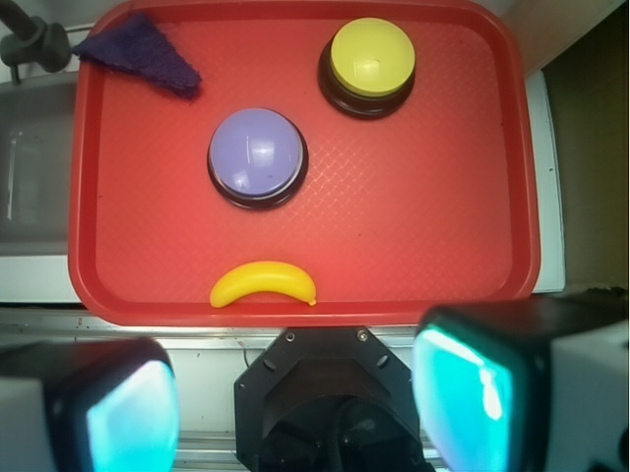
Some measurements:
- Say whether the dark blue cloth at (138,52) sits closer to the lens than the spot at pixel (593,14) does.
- no
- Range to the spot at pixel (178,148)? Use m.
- ~0.285 m
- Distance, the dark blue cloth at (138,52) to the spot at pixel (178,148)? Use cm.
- ~9.3 cm
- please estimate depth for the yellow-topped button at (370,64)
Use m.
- ~0.258 m
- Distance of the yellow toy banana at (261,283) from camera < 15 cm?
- no
